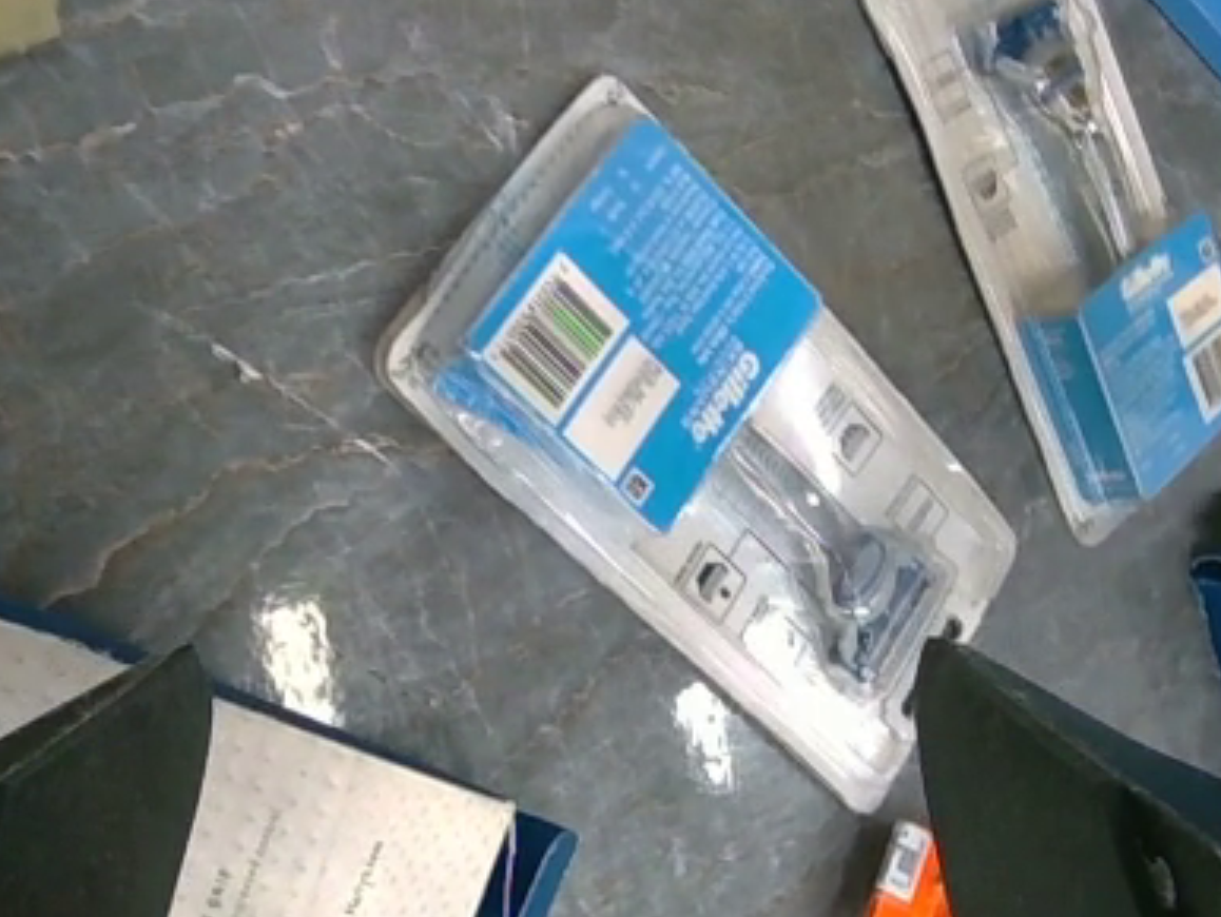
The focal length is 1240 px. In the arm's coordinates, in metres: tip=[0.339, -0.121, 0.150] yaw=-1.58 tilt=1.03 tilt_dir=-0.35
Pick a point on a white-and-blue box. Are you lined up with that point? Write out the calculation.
White-and-blue box: pixel (283, 909)
Spot straight below the gripper: (252, 639)
Error right in the picture ≈ -0.002 m
Error up in the picture ≈ -0.051 m
Picture right, in the arm's axes = (cos(yaw), sin(yaw)) = (cos(-1.58), sin(-1.58)) = (-0.009, -1.000)
Picture up, in the arm's axes = (-sin(yaw), cos(yaw)) = (1.000, -0.009)
Move = error right × picture right + error up × picture up = -0.002 × (-0.009, -1.000) + (-0.051) × (1.000, -0.009) = (-0.051, 0.002) m
Target = tip + move = (0.339, -0.121) + (-0.051, 0.002) = (0.288, -0.119) m
Distance to move = √((-0.051)² + 0.002²) = 0.051 m
Lined up (within 0.02 m)? 0.051 ≥ 0.02, so no
